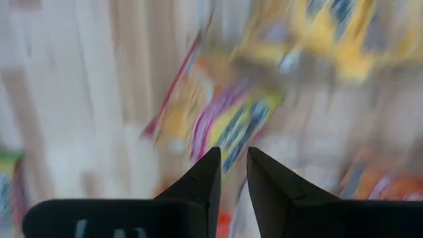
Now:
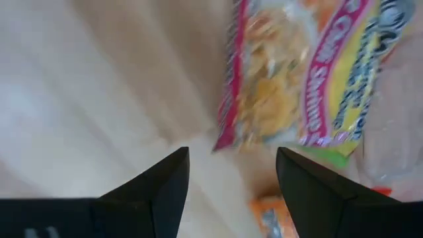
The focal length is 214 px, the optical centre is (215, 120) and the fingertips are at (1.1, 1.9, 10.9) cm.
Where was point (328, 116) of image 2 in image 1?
[207, 142]
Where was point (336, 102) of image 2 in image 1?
[215, 137]
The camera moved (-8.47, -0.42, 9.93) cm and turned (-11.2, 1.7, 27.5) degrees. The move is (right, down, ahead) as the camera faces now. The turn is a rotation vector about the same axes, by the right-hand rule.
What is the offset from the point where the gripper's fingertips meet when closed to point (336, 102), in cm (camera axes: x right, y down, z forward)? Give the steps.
In image 1: (215, 137)
Lens distortion: small
Corrected for the turn = (215, 137) rotated by (11.2, -1.7, -27.5) degrees = (207, 96)
Disparity in x = 207 - 336 = -129 px
Pixels from centre = 207 - 215 = -8 px
Depth = (focal length × move right - pixels from centre × move ahead) / disparity = (214 × (-8.47) - (-8) × 9.93) / (-129) = (-1812.58 - (-79.44)) / (-129) = -1733.14 / (-129) = 13.4 cm
Right of the camera = (x - centre x) × depth / focal length = (336 - 215) × 13.4 / 214 = 7.6 cm
Down from the camera = (y - centre y) × depth / focal length = (102 - 120) × 13.4 / 214 = -1.1 cm
From the fingertips = (right, down, depth) - fingertips = (7.6, -1.1, 13.4) - (1.1, 1.9, 10.9) = (6.5, -3.0, 2.5) cm
Between the fingers? no
